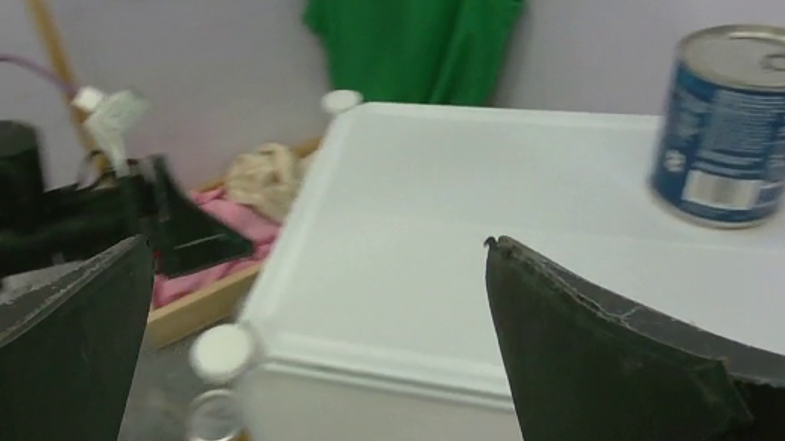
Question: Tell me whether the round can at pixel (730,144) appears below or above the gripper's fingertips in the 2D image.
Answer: In the 2D image, the round can at pixel (730,144) is above the gripper's fingertips.

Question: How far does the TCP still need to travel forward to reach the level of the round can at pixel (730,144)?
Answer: About 16.5 centimetres along the axis.

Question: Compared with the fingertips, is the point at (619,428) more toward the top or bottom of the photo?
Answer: The point at (619,428) is nearer the bottom of the photo than the fingertips.

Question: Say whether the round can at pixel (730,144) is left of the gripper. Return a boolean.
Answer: false

